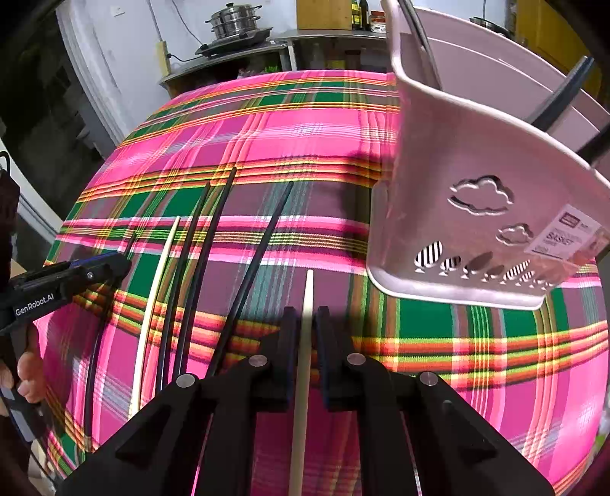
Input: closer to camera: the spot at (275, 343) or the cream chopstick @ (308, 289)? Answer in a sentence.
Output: Of the spot at (275, 343) and the cream chopstick @ (308, 289), the camera is closer to the spot at (275, 343).
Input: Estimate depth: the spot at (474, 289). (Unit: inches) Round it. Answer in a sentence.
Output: The spot at (474, 289) is at a depth of 4 inches.
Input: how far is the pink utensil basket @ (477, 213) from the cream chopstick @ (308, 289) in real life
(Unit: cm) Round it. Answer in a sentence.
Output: A string stretched from the cream chopstick @ (308, 289) to the pink utensil basket @ (477, 213) would measure 10 centimetres.
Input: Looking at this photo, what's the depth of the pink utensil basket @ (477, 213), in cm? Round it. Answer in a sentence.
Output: The z-distance from the camera to the pink utensil basket @ (477, 213) is 7 centimetres.
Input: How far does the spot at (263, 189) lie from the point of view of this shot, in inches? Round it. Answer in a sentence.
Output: In camera coordinates, the spot at (263, 189) has a depth of 7 inches.
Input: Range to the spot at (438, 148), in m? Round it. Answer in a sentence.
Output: Looking through the camera, the spot at (438, 148) is about 0.05 metres away.
